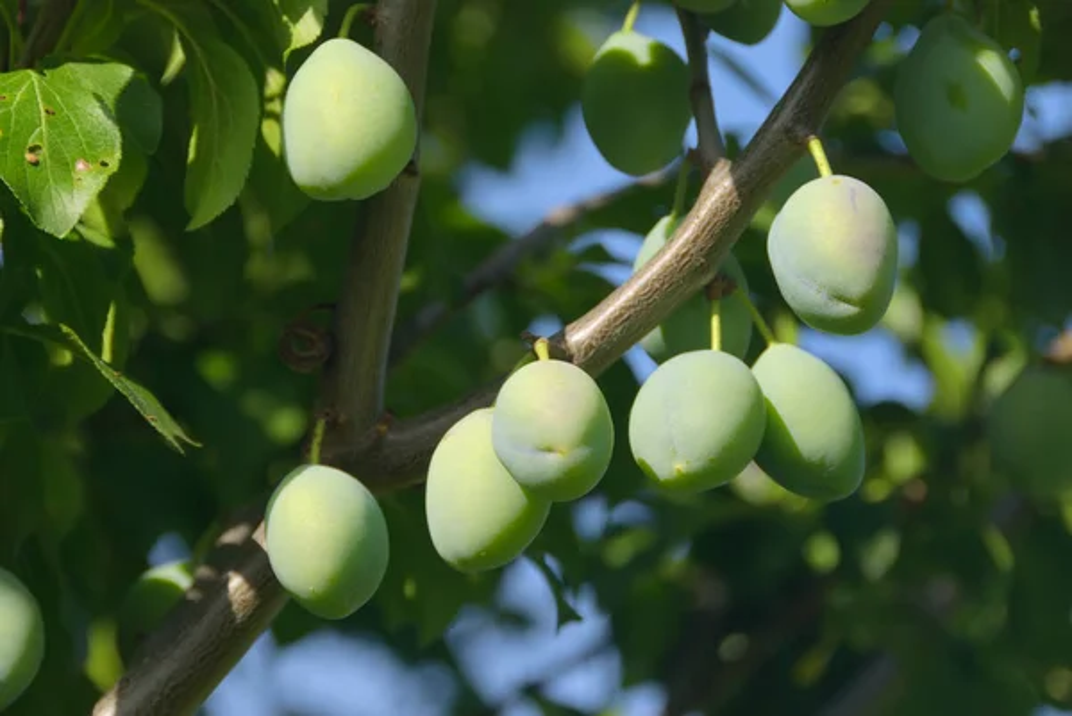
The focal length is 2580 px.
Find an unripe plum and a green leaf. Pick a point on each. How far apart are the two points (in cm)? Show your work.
Unripe plum: pixel (956, 100), depth: about 63.4 cm
Green leaf: pixel (218, 129), depth: about 65.2 cm
Gap across the image: about 18.4 cm
Depth gap = 65.2 - 63.4 = 1.8 cm
Straight-line distance = sqrt(gap across the image^2 + depth gap^2) = sqrt(18.4^2 + 1.8^2) = 18.5 cm
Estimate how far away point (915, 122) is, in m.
0.642
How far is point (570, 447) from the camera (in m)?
0.581
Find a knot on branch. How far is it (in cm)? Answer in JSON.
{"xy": [306, 341], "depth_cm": 67.3}
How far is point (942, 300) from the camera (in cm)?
96.7
